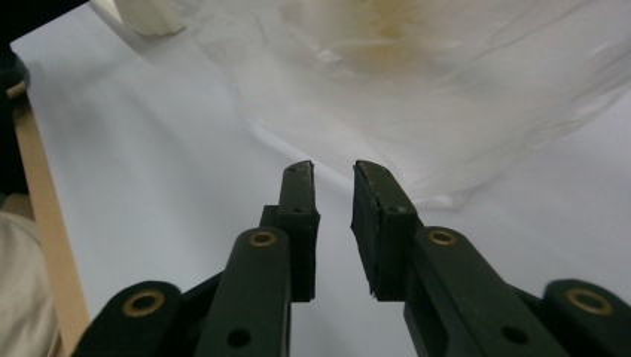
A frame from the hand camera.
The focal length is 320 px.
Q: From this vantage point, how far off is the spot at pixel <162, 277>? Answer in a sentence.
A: The camera is 21.4 centimeters from the spot at pixel <162, 277>.
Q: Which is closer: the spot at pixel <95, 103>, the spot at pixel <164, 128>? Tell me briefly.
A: The spot at pixel <164, 128>, it seems.
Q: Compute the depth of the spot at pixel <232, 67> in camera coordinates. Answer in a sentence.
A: The depth is 33.5 centimeters.
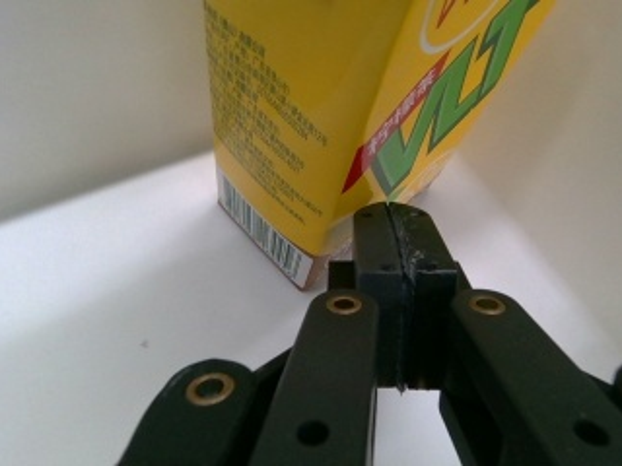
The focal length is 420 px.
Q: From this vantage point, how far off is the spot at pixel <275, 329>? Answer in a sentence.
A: The camera is 12.3 centimeters from the spot at pixel <275, 329>.
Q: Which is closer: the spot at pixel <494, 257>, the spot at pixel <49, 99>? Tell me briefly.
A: The spot at pixel <49, 99>, it seems.
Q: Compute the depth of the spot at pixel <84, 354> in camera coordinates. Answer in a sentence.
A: The depth is 11.5 centimeters.
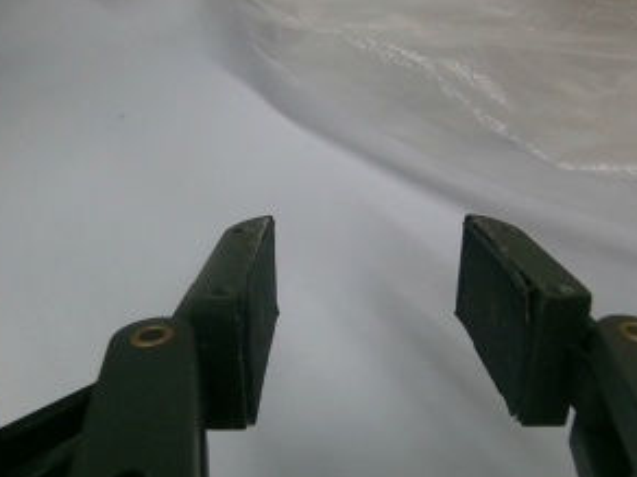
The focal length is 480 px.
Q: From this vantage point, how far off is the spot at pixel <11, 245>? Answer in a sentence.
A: The camera is 20.4 centimeters from the spot at pixel <11, 245>.
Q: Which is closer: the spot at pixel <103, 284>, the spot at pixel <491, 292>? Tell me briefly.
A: The spot at pixel <491, 292>, it seems.
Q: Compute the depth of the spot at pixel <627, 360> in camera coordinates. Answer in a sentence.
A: The depth is 5.9 centimeters.
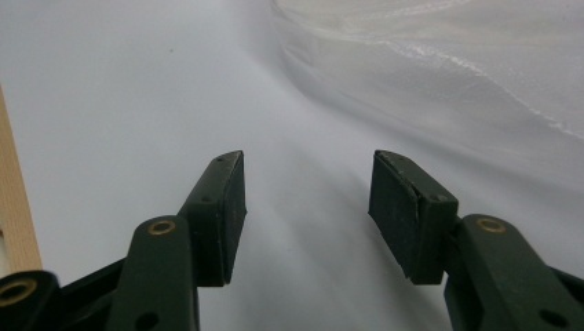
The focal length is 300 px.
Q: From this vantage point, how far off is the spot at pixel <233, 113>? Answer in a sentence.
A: The camera is 15.5 centimeters from the spot at pixel <233, 113>.
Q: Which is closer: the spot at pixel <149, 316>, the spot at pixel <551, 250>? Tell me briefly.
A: The spot at pixel <149, 316>, it seems.
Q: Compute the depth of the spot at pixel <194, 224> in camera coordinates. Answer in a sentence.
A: The depth is 6.9 centimeters.
